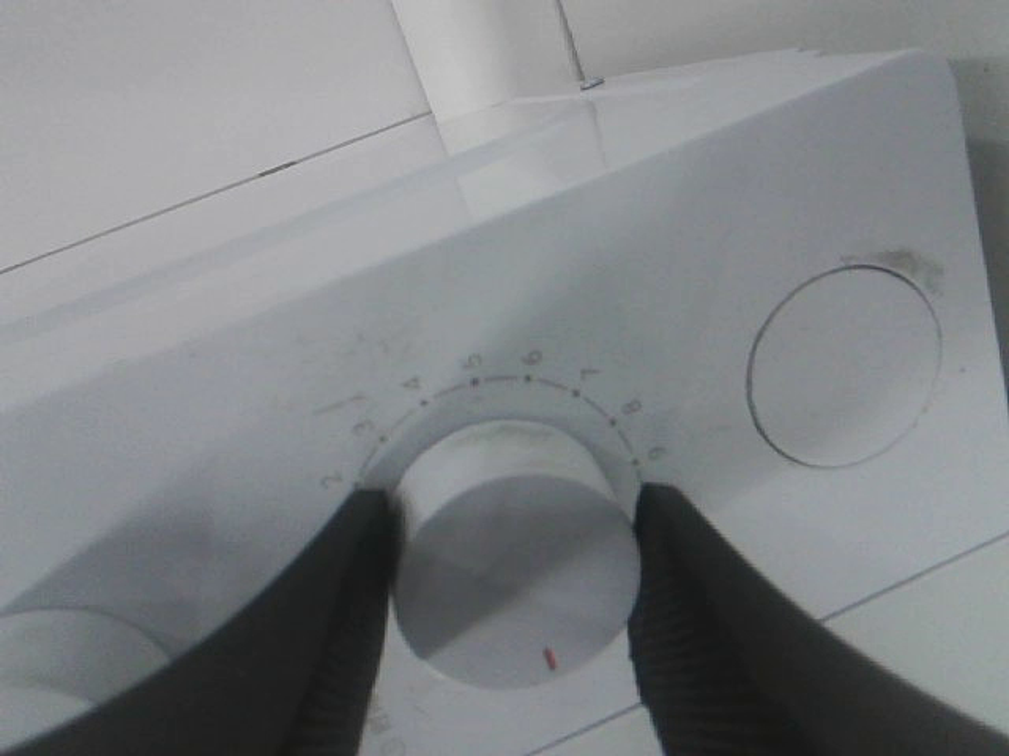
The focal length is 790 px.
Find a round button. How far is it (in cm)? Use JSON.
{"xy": [844, 366], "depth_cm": 13.3}
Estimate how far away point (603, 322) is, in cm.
12.3
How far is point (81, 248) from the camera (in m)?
0.511
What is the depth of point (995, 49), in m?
0.137
